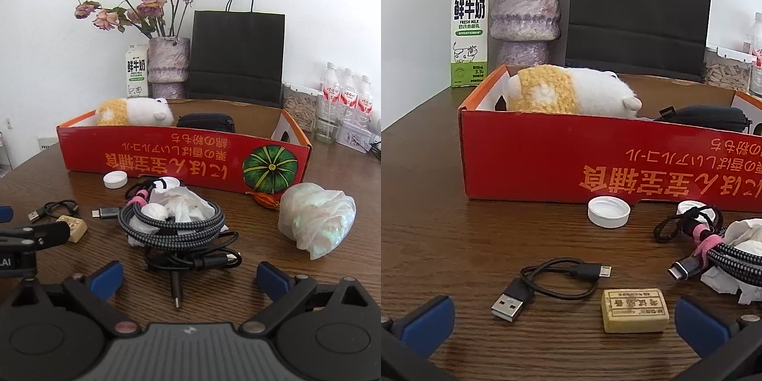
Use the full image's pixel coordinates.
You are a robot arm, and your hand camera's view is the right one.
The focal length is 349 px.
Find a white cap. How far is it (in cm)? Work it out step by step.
Position in the image: (609, 212)
Opposite edges: (587, 207), (628, 217)
Span in the image = √((628 - 587)² + (217 - 207)²) = 42 px
True span ≈ 3.0 cm
Depth = focal length · true span / span in the image = 349 · 3.0 / 42 = 24.9 cm
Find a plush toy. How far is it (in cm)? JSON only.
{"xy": [568, 90], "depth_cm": 28.3}
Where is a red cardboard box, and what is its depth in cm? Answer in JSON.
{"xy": [643, 167], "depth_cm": 24.8}
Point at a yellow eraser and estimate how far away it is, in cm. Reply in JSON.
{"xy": [634, 311], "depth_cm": 16.3}
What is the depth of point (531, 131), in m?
0.23
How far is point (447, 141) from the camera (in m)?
0.37
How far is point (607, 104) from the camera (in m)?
0.29
